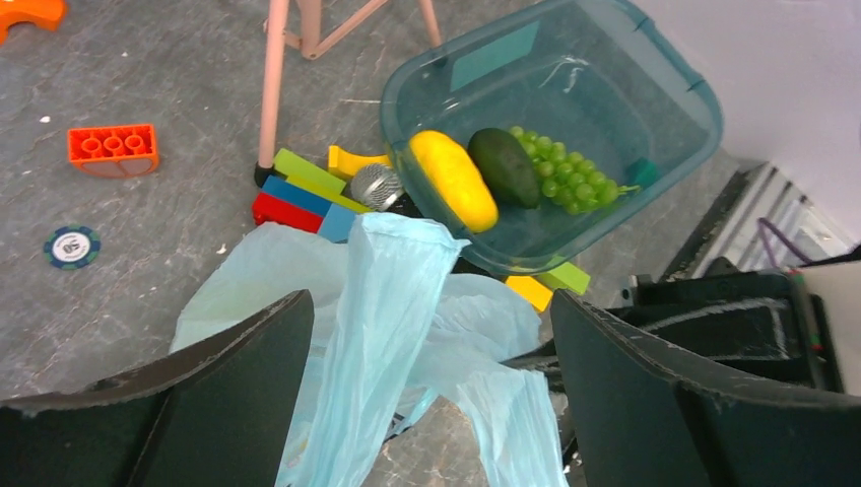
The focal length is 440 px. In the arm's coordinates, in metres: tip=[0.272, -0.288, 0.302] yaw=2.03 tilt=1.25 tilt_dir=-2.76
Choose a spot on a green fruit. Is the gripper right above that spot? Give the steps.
Green fruit: pixel (501, 157)
Where the gripper would land: (407, 323)
Offset right in the picture ≈ 0.123 m
Offset up in the picture ≈ 0.209 m
Picture right, in the arm's axes = (cos(yaw), sin(yaw)) = (cos(2.03), sin(2.03)) = (-0.443, 0.896)
Picture up, in the arm's axes = (-sin(yaw), cos(yaw)) = (-0.896, -0.443)
Move = offset right * picture right + offset up * picture up = 0.123 * (-0.443, 0.896) + 0.209 * (-0.896, -0.443) = (-0.242, 0.018) m
New position = tip + move = (0.272, -0.288) + (-0.242, 0.018) = (0.030, -0.270) m
Distance to move = sqrt((-0.242)^2 + 0.018^2) = 0.243 m
Lined up (within 0.02 m)? 0.243 >= 0.02, so no
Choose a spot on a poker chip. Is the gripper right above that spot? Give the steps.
Poker chip: pixel (73, 246)
Where the gripper would land: (407, 323)
Offset right in the picture ≈ -0.255 m
Offset up in the picture ≈ 0.097 m
Picture right, in the arm's axes = (cos(yaw), sin(yaw)) = (cos(2.03), sin(2.03)) = (-0.443, 0.896)
Picture up, in the arm's axes = (-sin(yaw), cos(yaw)) = (-0.896, -0.443)
Move = offset right * picture right + offset up * picture up = -0.255 * (-0.443, 0.896) + 0.097 * (-0.896, -0.443) = (0.026, -0.271) m
New position = tip + move = (0.272, -0.288) + (0.026, -0.271) = (0.298, -0.559) m
Distance to move = sqrt(0.026^2 + (-0.271)^2) = 0.272 m
Lined up (within 0.02 m)? 0.272 >= 0.02, so no
